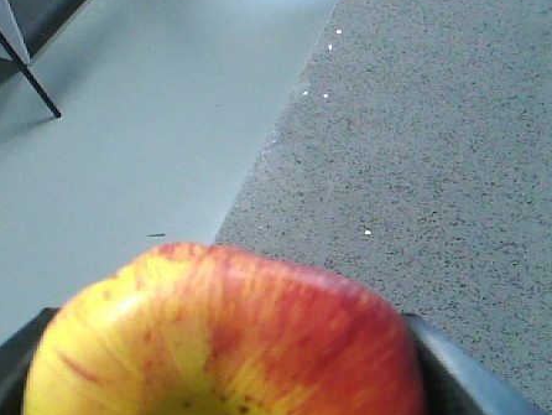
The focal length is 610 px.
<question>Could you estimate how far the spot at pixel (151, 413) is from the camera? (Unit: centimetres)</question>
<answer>8.7cm</answer>
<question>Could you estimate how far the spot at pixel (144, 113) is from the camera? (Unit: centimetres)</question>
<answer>194.2cm</answer>
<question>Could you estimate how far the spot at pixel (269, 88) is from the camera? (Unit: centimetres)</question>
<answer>201.5cm</answer>
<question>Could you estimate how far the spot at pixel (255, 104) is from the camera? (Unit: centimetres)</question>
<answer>196.9cm</answer>
